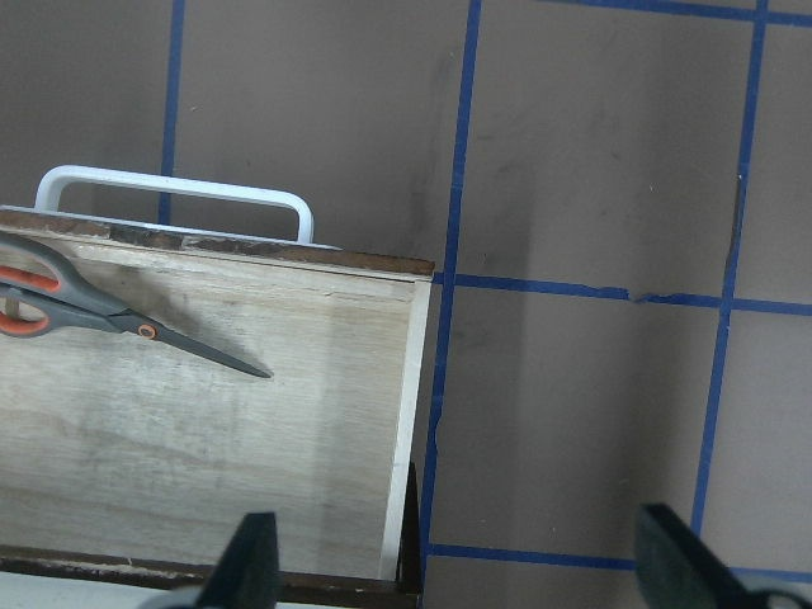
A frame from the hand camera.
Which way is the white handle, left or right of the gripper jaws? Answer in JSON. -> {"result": "left"}
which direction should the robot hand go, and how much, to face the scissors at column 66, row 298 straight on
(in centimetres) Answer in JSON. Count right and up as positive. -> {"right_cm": -21.7, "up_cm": 4.4}
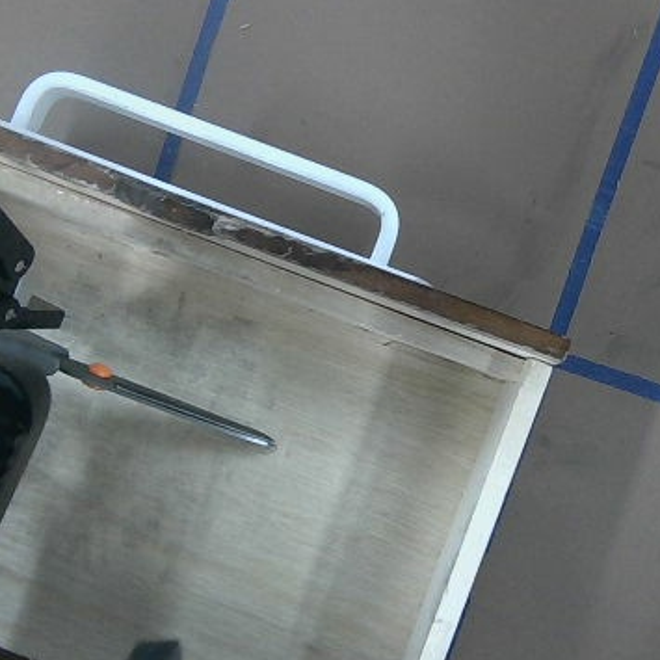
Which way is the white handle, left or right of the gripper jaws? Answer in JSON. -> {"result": "left"}
